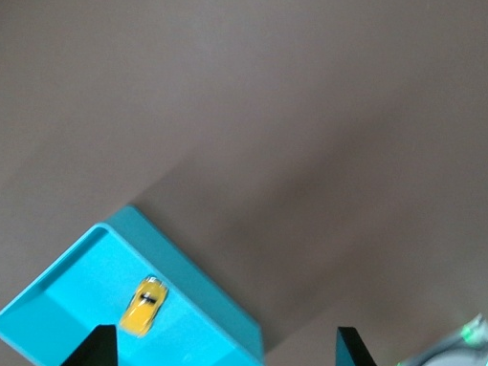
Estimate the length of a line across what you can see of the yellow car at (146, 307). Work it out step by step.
True size ≈ 4.5 cm
Opposite edges: (131, 299), (156, 312)
Apparent size = √((156 - 131)² + (312 - 299)²) = 28 px
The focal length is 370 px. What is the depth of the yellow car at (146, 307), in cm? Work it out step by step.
Distance = focal length × true size / apparent size = 370 × 4.5 / 28 = 59.5 cm
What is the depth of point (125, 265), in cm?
58.7
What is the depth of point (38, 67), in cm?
49.1
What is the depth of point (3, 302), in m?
0.614
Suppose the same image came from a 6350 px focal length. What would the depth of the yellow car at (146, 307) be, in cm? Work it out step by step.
Distance = focal length × true size / apparent size = 6350 × 4.5 / 28 = 1020.5 cm
